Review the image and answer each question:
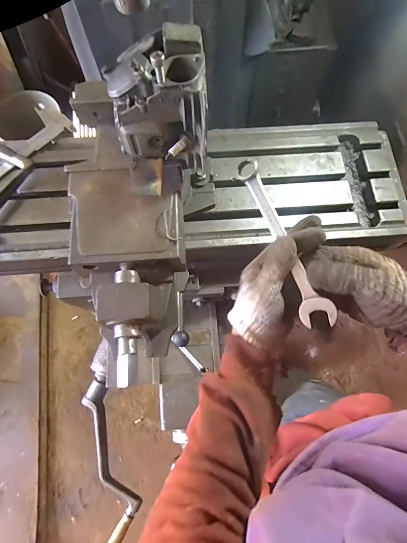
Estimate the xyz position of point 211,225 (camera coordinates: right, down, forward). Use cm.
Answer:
(1.5, -8.2, 52.3)

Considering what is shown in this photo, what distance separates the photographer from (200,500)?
27.5 cm

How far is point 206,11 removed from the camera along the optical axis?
49.4 cm

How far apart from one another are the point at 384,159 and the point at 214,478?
595 mm

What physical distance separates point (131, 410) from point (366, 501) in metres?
1.206

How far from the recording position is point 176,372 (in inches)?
23.99

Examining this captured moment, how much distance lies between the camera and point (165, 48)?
0.996ft

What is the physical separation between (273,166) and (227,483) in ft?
1.627

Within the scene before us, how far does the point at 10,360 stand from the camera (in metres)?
1.247

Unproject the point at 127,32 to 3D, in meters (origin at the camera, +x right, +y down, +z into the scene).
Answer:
(-0.135, -0.420, 0.517)

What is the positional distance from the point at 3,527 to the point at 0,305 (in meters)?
0.823

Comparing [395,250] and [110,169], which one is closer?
[110,169]

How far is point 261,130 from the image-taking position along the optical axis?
0.571 metres

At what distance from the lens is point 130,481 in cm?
115.7

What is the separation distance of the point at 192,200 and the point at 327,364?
3.525ft

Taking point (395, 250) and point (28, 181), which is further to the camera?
point (395, 250)

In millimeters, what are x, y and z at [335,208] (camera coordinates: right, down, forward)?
(245, -118, 545)

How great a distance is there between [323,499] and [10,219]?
590 mm

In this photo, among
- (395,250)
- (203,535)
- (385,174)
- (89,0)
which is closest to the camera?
(203,535)

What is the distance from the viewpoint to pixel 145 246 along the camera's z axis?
0.355 metres

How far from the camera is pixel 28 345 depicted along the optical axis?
1.280 meters

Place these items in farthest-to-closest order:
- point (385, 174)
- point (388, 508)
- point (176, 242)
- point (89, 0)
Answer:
point (385, 174) → point (89, 0) → point (176, 242) → point (388, 508)

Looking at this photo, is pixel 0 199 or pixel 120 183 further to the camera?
pixel 0 199
